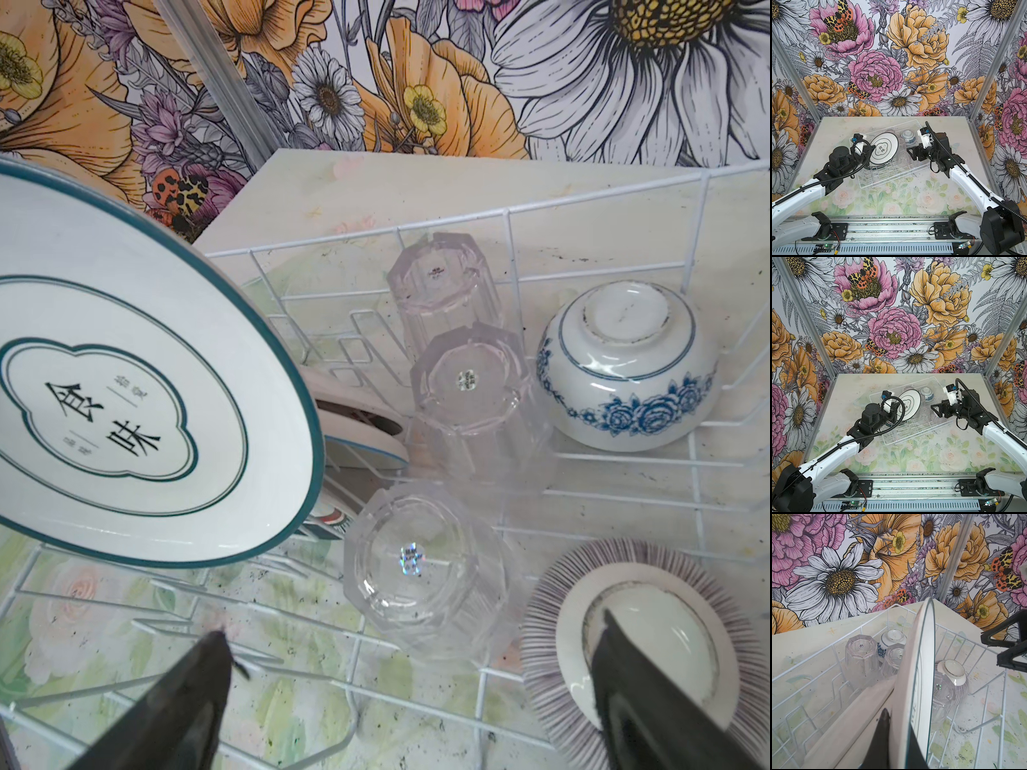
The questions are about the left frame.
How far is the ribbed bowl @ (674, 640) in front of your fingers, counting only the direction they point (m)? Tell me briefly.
0.052 m along the approach axis.

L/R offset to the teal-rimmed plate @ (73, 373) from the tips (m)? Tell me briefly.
0.130 m to the left, roughly.

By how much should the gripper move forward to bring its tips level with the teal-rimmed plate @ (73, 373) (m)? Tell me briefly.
0.097 m more.

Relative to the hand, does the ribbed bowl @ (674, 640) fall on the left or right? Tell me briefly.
Right, judging by the image.

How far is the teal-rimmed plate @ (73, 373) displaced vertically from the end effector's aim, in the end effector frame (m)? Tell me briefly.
Move 0.023 m up.

